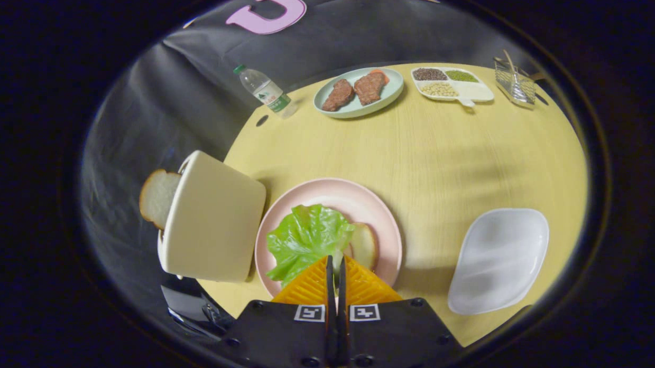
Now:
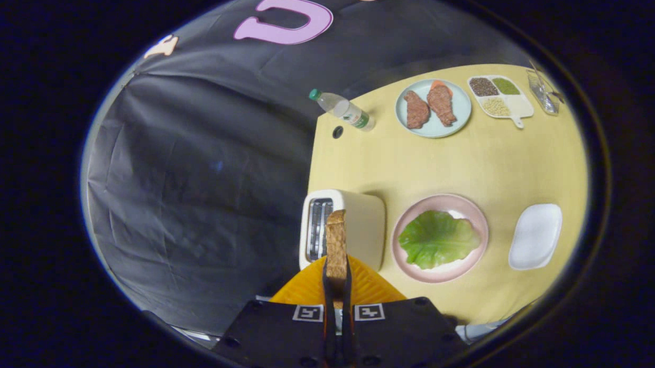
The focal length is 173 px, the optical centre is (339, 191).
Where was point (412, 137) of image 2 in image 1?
[325, 120]
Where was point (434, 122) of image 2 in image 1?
[353, 104]
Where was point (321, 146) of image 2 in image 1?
[242, 135]
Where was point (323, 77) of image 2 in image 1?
[273, 67]
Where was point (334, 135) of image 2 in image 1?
[258, 123]
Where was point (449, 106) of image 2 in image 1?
[376, 89]
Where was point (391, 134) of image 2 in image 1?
[307, 119]
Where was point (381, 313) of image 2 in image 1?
on the gripper
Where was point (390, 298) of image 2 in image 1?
on the gripper
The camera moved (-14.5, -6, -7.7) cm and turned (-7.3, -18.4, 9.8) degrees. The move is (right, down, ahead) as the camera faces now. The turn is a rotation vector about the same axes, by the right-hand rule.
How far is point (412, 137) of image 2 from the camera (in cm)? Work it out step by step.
In image 1: (325, 120)
Lens distortion: too large to triangulate
Depth ≈ 39.4 cm
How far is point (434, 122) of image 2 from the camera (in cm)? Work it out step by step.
In image 1: (353, 104)
Lens distortion: too large to triangulate
Depth ≈ 34.7 cm
